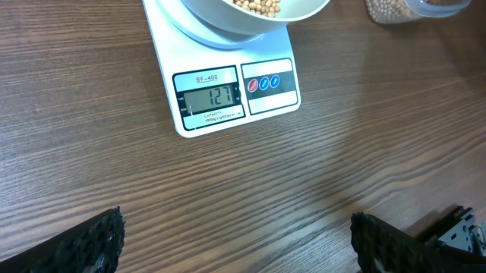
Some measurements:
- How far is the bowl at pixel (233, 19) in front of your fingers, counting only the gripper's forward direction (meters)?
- 0.138 metres
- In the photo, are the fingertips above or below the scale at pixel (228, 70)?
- below
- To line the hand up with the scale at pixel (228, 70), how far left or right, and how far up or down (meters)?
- left 0.015 metres, then up 0.022 metres
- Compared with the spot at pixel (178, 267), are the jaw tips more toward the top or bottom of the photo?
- top
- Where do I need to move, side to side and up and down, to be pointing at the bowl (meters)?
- left 0.008 metres, then up 0.071 metres
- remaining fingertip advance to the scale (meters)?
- 0.186 metres
